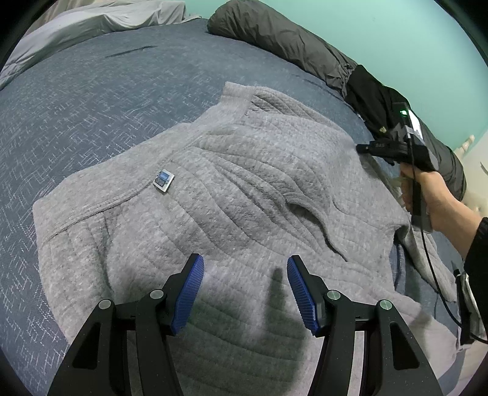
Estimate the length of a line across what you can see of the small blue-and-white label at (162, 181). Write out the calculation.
True span ≈ 1.4 cm
Endpoints: (158, 189), (169, 171)
Span in pixels = √((169 − 158)² + (189 − 171)²) = 21 px
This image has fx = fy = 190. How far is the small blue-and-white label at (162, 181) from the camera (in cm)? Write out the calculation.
Depth = focal length × true span / span in pixels = 190 × 1.4 / 21 = 12.7 cm
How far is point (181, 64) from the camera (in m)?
0.271
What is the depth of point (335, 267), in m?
0.154
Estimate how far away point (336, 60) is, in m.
0.550
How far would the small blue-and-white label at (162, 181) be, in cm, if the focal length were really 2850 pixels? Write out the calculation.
Depth = focal length × true span / span in pixels = 2850 × 1.4 / 21 = 190.0 cm
